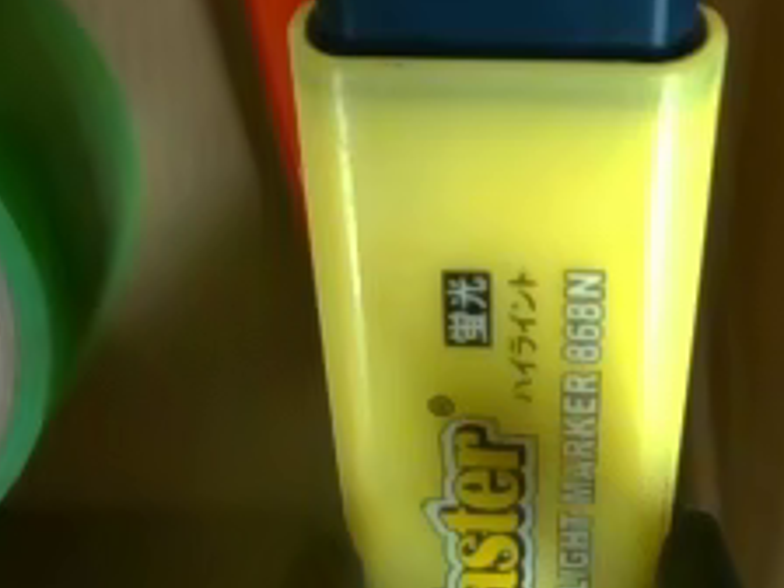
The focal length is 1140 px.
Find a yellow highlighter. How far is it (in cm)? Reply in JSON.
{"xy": [505, 33], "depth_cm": 6.7}
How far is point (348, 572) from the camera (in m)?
0.082
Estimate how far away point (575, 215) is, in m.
0.070
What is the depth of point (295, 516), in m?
0.217
